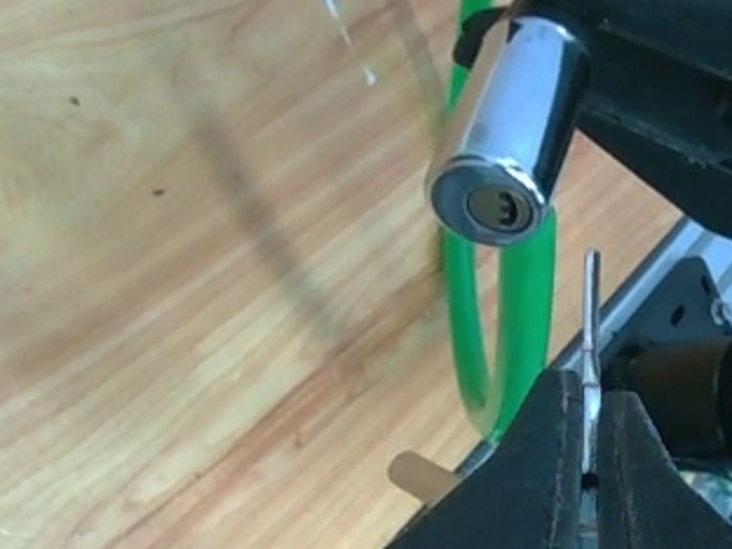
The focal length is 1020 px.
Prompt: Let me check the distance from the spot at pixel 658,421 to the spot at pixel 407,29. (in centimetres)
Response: 19.9

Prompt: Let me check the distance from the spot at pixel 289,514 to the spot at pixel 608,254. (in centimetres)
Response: 21.6

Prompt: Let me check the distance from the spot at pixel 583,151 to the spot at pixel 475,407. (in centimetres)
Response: 15.8

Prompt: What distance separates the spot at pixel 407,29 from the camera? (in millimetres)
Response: 416

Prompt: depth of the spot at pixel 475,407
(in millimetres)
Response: 387

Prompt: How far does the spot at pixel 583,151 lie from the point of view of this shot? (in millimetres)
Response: 482

